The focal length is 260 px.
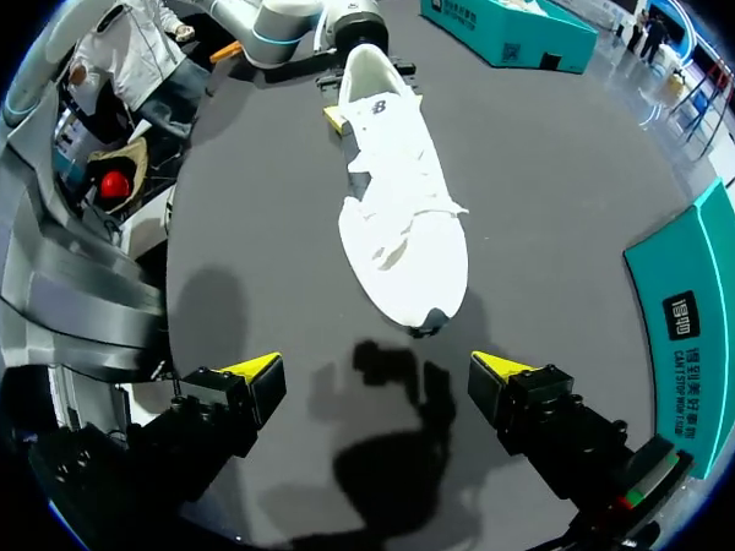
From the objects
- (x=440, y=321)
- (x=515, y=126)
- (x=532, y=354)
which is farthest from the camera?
(x=515, y=126)

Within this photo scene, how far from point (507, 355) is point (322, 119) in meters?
0.387

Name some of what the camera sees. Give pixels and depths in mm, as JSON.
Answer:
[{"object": "shoe", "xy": [402, 217], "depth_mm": 193}]

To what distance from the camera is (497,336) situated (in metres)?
0.223

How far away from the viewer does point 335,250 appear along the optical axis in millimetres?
271

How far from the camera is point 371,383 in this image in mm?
230

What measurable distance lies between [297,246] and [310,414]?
17.9cm

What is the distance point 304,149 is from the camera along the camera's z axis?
12.51 inches

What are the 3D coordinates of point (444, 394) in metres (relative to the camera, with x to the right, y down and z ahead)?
(0.070, 0.113, 0.217)

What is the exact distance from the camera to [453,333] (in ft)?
0.758

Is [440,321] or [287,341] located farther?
[287,341]

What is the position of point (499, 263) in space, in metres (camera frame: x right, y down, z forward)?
(0.134, -0.011, 0.241)

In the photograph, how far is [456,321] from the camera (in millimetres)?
234

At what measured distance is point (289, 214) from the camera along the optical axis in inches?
11.49

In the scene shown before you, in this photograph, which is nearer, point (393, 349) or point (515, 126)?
point (393, 349)

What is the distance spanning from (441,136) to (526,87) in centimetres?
24.0

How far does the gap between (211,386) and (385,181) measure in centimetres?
18.3

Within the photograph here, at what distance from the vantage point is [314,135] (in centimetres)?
32.4
